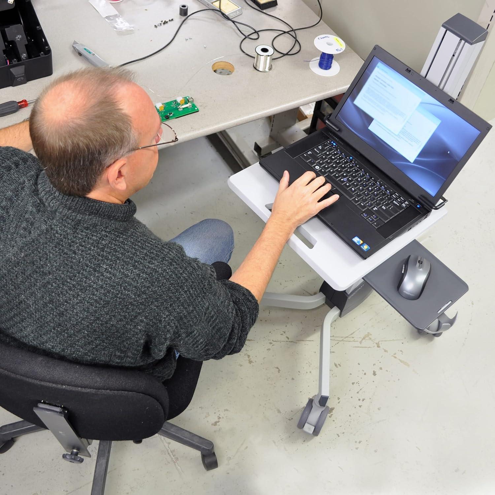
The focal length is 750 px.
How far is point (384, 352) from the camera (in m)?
2.21
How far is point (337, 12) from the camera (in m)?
2.11
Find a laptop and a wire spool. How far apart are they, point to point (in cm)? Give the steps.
Laptop: pixel (384, 152), depth ≈ 173.6 cm
Wire spool: pixel (327, 55), depth ≈ 195.4 cm
Gap in the image plane ≈ 30.2 cm
Depth gap = 195.4 - 173.6 = 21.8 cm
Straight-line distance = sqrt(gap in the image plane^2 + depth gap^2) = sqrt(30.2^2 + 21.8^2) = 37.2 cm
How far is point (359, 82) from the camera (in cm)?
174.0
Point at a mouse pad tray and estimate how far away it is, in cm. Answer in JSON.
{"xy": [432, 291], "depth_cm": 184.1}
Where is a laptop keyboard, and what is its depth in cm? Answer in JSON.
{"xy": [355, 183], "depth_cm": 172.3}
